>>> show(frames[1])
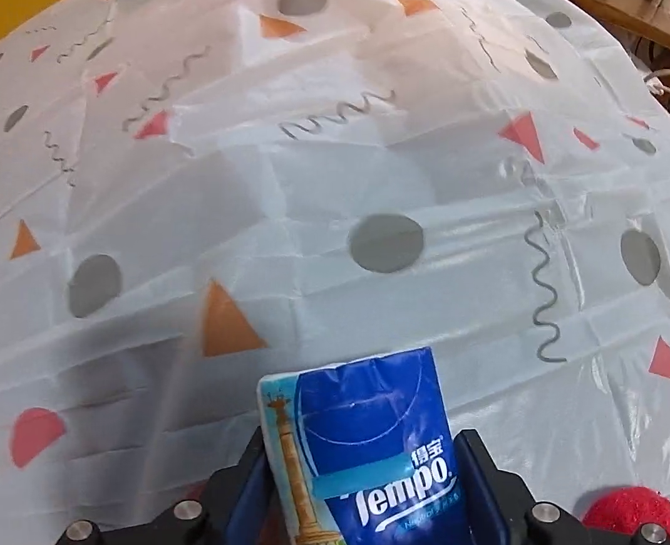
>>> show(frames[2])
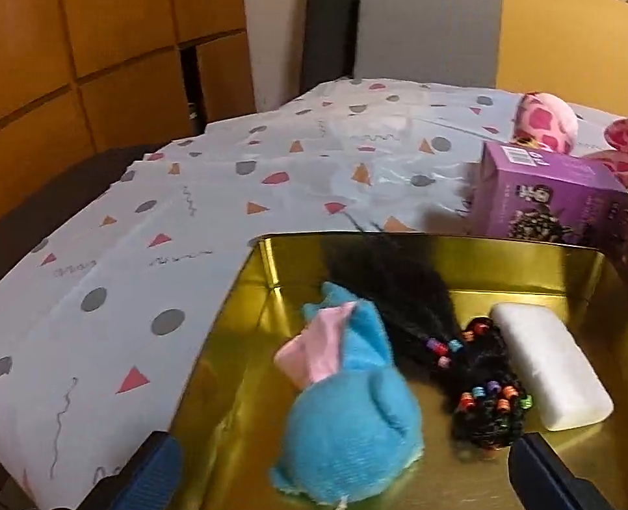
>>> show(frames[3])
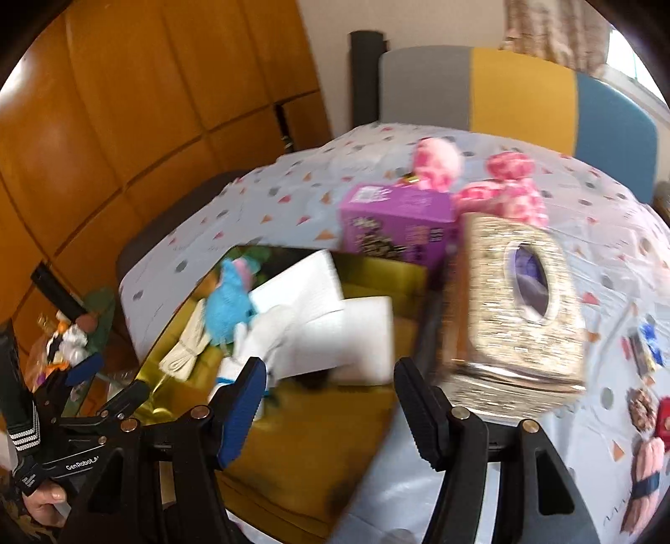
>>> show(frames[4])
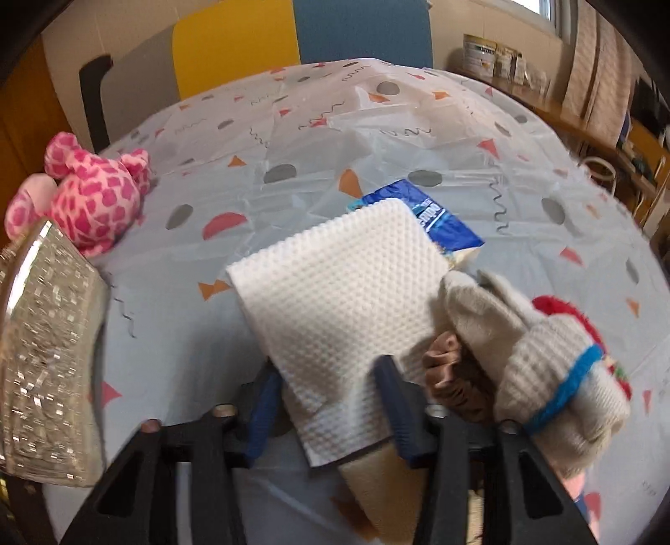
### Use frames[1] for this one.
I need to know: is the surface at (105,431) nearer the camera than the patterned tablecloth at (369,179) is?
Yes.

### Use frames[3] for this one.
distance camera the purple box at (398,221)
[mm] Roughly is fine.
Approx. 243 mm.

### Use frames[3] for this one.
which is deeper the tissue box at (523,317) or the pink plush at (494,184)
The pink plush.

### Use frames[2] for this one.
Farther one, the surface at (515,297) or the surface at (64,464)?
The surface at (515,297).

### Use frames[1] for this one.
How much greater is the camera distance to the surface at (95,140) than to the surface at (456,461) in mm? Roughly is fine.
Approx. 107 mm.

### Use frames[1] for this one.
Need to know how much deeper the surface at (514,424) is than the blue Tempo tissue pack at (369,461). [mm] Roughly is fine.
Approx. 36 mm.

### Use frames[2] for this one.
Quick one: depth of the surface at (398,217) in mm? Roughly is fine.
Approx. 401 mm.

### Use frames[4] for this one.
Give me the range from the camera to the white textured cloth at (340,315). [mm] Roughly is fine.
Approx. 109 mm.

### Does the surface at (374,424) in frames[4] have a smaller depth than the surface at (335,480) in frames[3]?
Yes.

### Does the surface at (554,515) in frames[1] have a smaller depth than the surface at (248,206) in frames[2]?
Yes.

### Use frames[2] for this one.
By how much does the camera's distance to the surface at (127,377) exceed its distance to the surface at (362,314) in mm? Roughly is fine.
Approx. 71 mm.

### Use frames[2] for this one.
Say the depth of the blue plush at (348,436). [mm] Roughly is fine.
Approx. 153 mm.

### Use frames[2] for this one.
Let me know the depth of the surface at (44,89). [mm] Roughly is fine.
Approx. 693 mm.

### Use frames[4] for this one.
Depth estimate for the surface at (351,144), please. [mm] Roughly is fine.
Approx. 206 mm.

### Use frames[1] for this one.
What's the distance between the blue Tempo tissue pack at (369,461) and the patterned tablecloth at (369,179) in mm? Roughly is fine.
Approx. 120 mm.

